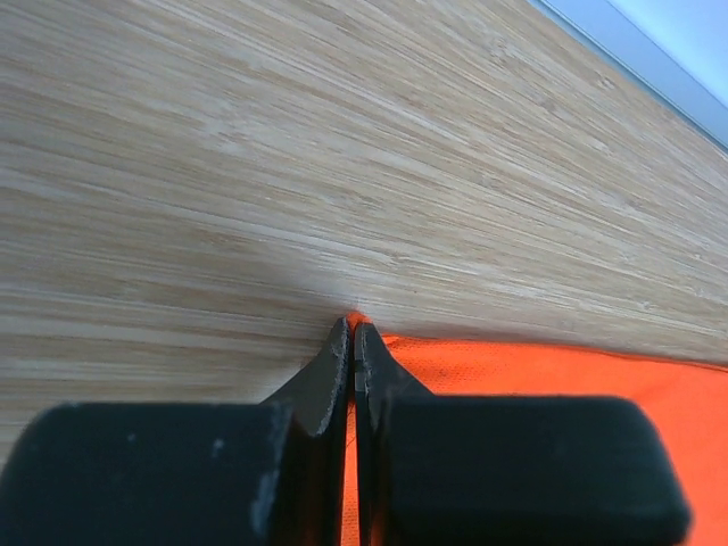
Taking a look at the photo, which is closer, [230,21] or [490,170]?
[230,21]

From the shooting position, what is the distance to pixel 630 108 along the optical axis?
0.22 meters

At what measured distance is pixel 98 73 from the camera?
0.356 feet

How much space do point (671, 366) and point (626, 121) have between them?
158mm

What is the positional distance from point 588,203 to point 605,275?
0.04 metres

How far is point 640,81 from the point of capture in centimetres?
21.8

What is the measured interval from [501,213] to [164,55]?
0.434ft

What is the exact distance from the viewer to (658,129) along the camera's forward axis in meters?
0.23

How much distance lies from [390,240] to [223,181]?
0.198 ft

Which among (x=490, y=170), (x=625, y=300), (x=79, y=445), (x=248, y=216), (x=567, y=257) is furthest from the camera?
(x=625, y=300)

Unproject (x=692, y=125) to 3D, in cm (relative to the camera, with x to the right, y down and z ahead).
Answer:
(18.4, -8.5, 24.9)

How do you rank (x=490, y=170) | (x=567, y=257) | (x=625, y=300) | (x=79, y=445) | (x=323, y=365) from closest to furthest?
(x=79, y=445) → (x=323, y=365) → (x=490, y=170) → (x=567, y=257) → (x=625, y=300)

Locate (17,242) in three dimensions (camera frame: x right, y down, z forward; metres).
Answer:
(-0.083, -0.008, 0.106)

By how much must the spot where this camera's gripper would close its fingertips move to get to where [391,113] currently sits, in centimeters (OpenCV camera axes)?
(1.2, -7.3, 0.2)

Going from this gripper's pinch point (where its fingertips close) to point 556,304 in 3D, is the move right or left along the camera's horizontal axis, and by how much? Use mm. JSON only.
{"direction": "right", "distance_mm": 95}

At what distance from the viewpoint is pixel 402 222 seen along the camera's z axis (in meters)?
0.16

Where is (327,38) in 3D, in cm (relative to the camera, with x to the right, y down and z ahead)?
(-1.2, -7.3, 13.6)

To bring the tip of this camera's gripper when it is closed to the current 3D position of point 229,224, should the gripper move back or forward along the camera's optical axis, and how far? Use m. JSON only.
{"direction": "back", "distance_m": 0.019}

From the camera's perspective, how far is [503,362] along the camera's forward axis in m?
0.20

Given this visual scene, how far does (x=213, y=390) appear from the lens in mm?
135

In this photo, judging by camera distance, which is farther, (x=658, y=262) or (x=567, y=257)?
(x=658, y=262)

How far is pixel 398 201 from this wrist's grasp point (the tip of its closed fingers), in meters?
0.05

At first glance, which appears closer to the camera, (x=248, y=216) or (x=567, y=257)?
(x=248, y=216)

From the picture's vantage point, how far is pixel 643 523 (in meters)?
0.03

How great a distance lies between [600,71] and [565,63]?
0.03m

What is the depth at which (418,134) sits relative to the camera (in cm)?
15.8

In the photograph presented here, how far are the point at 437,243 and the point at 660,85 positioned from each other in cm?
16.1
